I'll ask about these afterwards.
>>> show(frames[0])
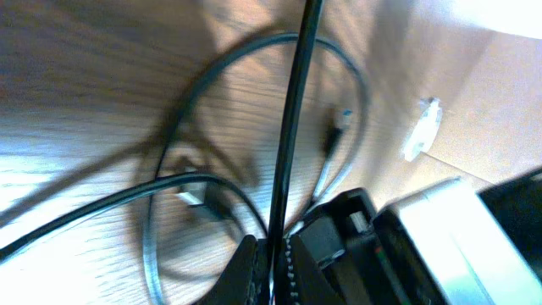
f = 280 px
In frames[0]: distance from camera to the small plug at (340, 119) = 22.1 cm.
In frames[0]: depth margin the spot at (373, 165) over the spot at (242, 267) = 32.5 cm.
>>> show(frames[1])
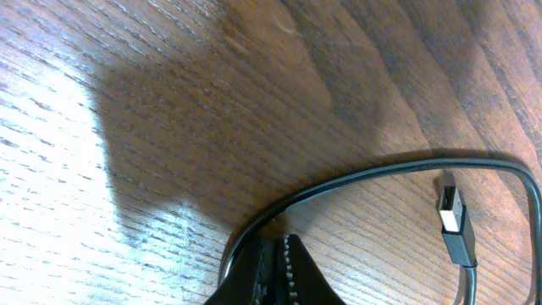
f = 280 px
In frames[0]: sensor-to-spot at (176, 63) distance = 9.1 cm.
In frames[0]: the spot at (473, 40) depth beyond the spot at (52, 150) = 51.1 cm.
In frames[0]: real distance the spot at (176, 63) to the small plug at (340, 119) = 15.6 cm.
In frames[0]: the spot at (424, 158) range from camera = 94.1 cm.
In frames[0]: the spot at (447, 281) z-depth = 7.0 cm.
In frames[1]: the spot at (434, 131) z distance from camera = 9.3 cm.
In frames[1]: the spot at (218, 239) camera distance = 9.0 cm.
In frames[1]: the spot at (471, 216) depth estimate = 11.8 cm.
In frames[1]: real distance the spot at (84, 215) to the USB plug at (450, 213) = 12.4 cm.
